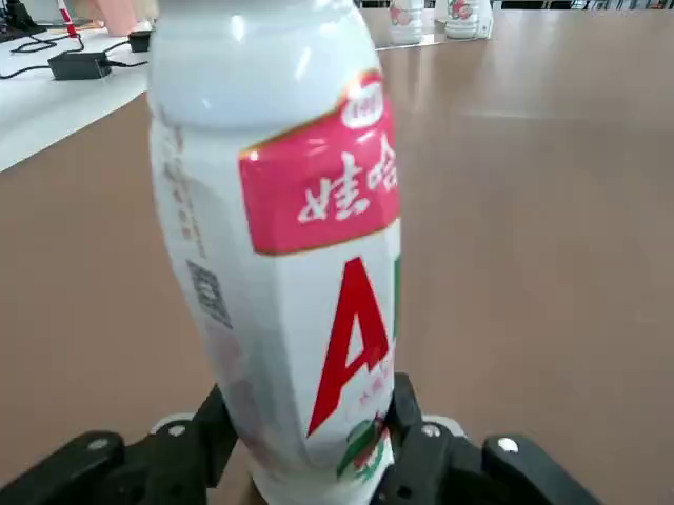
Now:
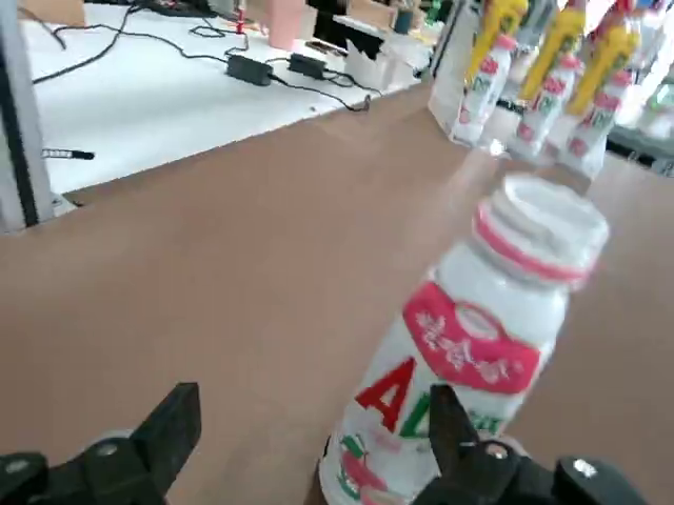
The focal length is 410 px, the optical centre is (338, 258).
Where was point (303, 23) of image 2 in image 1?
[143, 2]
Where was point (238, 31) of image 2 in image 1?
[70, 34]
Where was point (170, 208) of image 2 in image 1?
out of view
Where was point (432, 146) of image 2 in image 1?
hidden
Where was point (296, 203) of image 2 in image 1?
[133, 178]
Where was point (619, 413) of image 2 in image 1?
[550, 258]
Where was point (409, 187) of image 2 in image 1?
hidden
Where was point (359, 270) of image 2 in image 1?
hidden
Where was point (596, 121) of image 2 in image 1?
out of view
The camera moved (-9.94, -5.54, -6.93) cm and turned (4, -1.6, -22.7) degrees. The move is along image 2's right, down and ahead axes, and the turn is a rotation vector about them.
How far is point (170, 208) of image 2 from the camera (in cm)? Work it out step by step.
In image 1: out of view, so can't triangulate
Estimated depth ≈ 40.4 cm
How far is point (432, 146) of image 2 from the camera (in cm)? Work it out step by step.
In image 1: hidden, so can't triangulate
Estimated depth ≈ 76.7 cm
